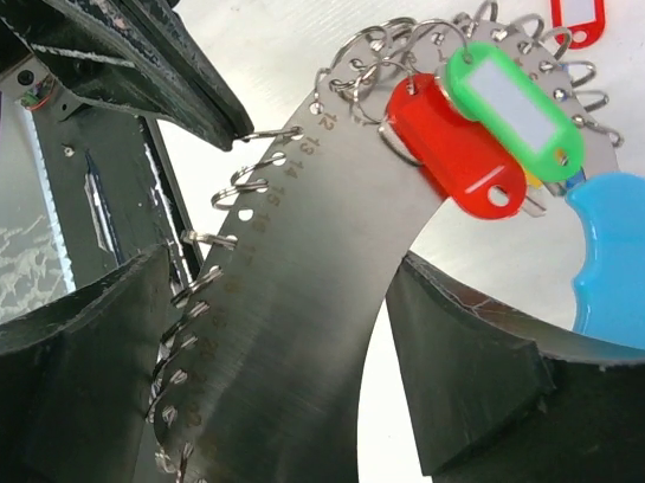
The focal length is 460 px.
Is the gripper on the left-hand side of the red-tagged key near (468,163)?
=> yes
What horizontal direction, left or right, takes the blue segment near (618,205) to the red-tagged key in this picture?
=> left
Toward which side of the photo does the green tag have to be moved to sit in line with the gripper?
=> left
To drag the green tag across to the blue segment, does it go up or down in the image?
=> down
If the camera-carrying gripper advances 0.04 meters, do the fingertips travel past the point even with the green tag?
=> yes
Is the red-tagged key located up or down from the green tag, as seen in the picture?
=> down
